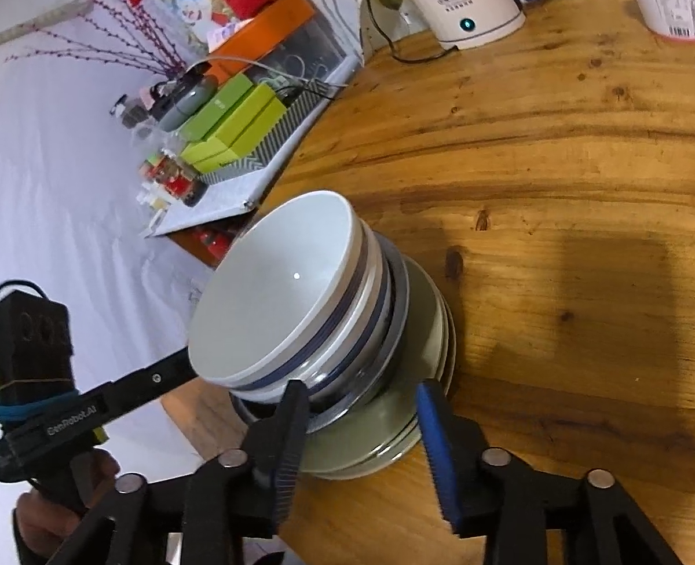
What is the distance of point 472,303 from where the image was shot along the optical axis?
8.11 inches

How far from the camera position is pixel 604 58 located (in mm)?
235

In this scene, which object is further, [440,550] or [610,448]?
[440,550]

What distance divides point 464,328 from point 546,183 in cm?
12.1

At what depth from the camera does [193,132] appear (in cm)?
57.8

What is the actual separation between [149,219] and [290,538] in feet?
3.695

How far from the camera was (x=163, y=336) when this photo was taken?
1.118m

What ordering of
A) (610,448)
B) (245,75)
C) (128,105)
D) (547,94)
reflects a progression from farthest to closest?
(128,105)
(245,75)
(547,94)
(610,448)

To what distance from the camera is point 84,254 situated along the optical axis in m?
0.900

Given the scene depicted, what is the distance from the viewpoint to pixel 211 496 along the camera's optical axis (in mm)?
60

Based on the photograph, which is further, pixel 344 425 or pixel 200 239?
pixel 200 239

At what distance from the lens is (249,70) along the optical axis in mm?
606

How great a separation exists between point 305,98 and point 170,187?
1.225ft

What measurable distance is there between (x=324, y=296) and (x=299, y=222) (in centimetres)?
7.3

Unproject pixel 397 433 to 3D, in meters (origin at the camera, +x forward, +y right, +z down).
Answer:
(0.157, 0.023, 0.071)

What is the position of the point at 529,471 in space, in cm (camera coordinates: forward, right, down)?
(6.8, 4.3, 4.5)

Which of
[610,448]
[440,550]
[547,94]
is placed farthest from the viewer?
[547,94]

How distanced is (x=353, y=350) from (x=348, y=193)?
0.248m

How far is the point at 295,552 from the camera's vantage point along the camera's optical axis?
18.1 centimetres

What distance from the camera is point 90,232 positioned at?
0.909 metres

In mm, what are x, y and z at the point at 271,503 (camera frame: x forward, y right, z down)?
(64, -17, 47)

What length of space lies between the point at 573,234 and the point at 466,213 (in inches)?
3.26

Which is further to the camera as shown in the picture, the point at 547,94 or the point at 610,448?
the point at 547,94
